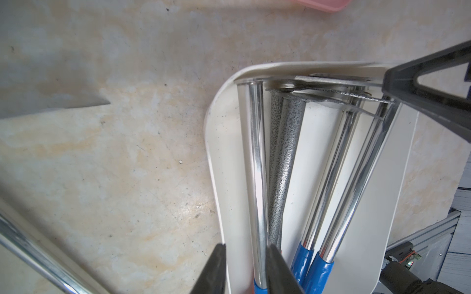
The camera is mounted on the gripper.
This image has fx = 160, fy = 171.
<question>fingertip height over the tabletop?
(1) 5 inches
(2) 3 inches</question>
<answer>1</answer>
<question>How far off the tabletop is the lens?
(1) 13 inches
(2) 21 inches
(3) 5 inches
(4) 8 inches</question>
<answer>4</answer>
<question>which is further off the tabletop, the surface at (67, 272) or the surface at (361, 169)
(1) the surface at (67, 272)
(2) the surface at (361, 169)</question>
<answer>2</answer>
